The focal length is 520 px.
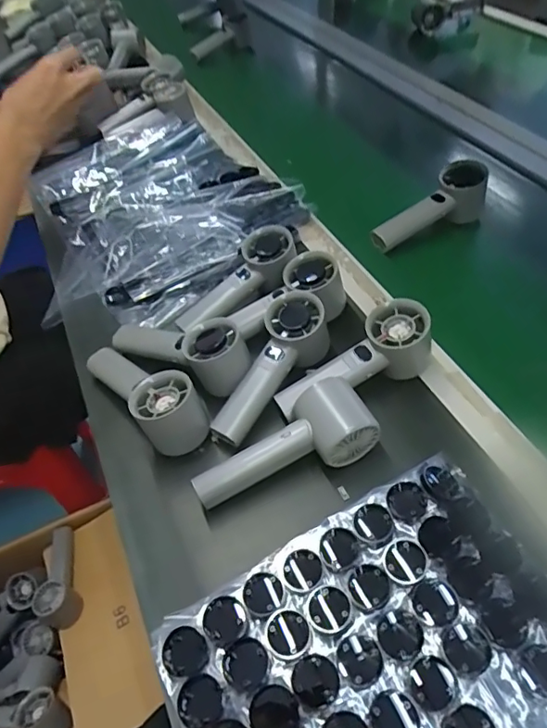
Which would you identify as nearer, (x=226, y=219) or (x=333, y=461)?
(x=333, y=461)

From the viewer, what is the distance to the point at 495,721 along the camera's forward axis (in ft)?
1.018

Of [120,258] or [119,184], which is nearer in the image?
[120,258]

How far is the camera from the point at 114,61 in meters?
1.096

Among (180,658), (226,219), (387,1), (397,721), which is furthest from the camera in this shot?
(387,1)

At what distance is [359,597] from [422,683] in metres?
0.061

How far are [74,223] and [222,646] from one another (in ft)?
1.920

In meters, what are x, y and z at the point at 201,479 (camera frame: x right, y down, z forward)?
(-0.059, 0.095, 0.425)

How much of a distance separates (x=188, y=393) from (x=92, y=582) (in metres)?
0.563

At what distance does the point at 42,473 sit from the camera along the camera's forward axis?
998 millimetres

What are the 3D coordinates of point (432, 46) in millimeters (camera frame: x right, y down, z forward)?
(382, -764, 1248)

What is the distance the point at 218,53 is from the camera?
4.093 ft

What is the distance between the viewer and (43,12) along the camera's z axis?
4.544 feet

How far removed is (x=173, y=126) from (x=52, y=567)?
0.770 m

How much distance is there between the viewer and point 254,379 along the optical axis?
0.479 meters

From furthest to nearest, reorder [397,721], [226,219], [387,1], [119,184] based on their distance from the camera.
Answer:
1. [387,1]
2. [119,184]
3. [226,219]
4. [397,721]

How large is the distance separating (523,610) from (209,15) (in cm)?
171.4

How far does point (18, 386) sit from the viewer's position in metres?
0.925

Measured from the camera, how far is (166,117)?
2.876ft

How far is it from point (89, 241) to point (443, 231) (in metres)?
0.457

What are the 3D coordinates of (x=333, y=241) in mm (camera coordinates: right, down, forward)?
(75, -153, 647)

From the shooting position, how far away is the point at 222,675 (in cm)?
33.9

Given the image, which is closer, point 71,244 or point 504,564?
point 504,564
